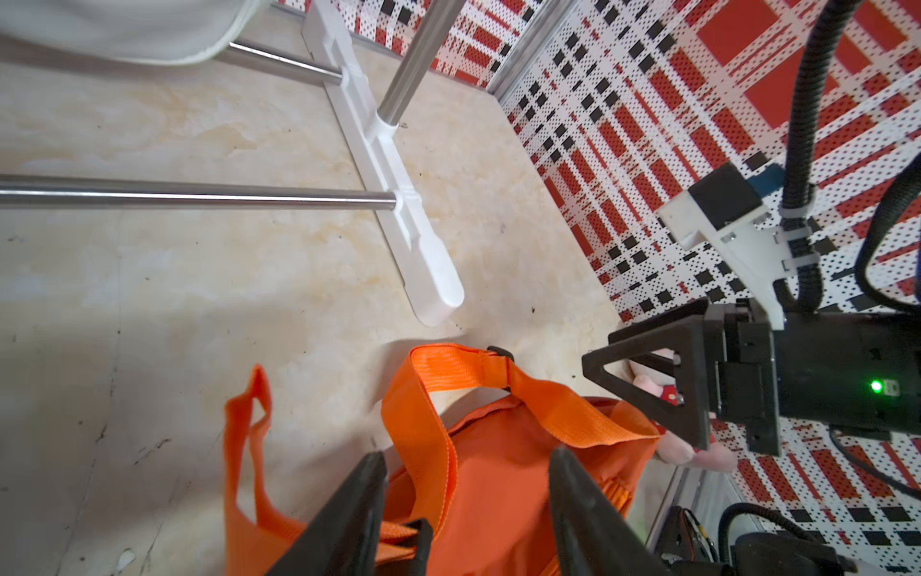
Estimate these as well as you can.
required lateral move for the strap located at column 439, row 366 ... Left.
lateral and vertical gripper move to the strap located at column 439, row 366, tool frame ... Left: 2.3 cm, down: 10.5 cm.
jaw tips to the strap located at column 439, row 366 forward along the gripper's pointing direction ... 16.7 cm.
